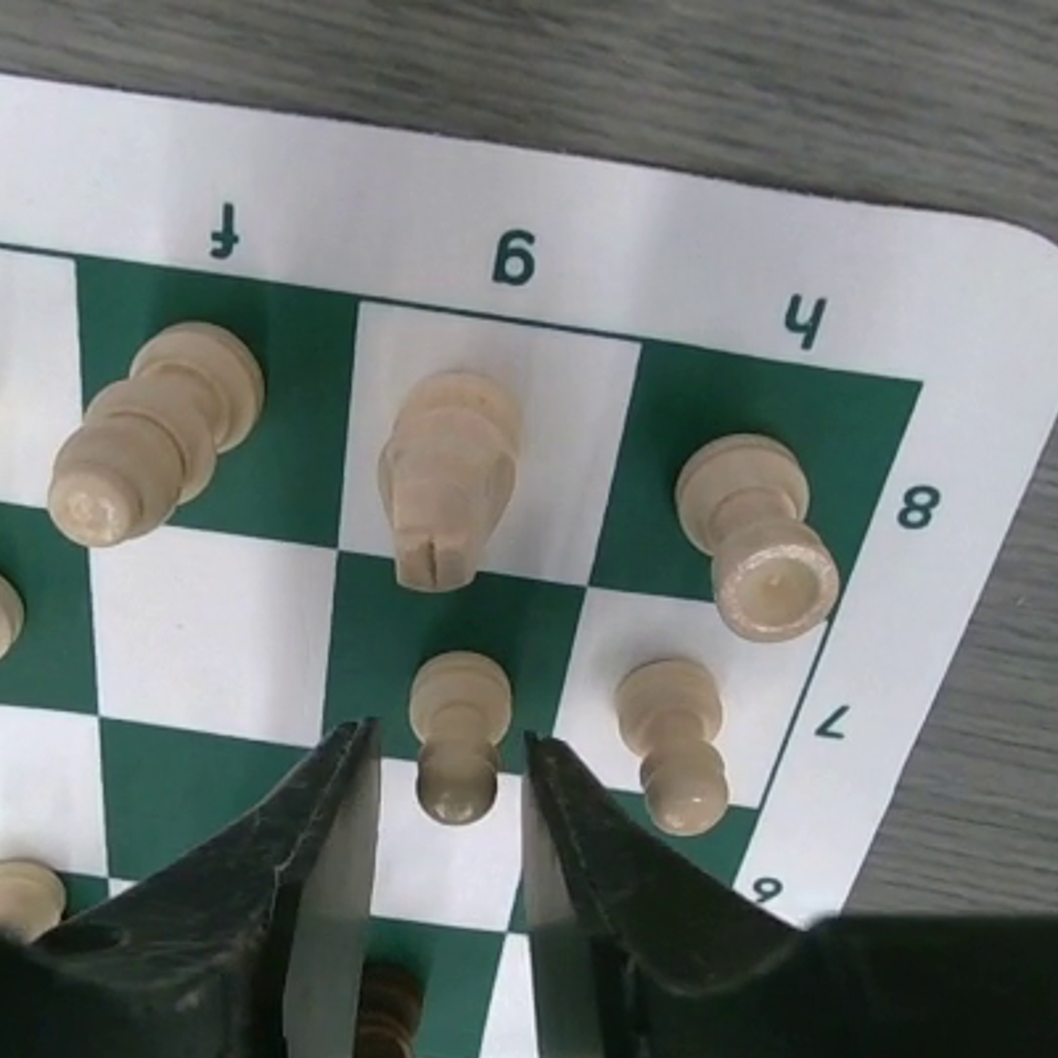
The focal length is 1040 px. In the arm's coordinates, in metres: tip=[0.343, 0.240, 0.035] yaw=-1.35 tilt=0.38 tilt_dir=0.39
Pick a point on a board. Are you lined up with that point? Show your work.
Board: pixel (657, 310)
Where the gripper would land: (444, 758)
Error right in the picture ≈ 0.026 m
Error up in the picture ≈ 0.061 m
Picture right, in the arm's axes = (cos(yaw), sin(yaw)) = (cos(-1.35), sin(-1.35)) = (0.219, -0.976)
Picture up, in the arm's axes = (-sin(yaw), cos(yaw)) = (0.976, 0.219)
Move = error right × picture right + error up × picture up = 0.026 × (0.219, -0.976) + 0.061 × (0.976, 0.219) = (0.065, -0.012) m
New position = tip + move = (0.343, 0.240) + (0.065, -0.012) = (0.408, 0.228) m
Distance to move = √(0.065² + (-0.012)²) = 0.066 m
Lined up (within 0.02 m)? 0.066 ≥ 0.02, so no
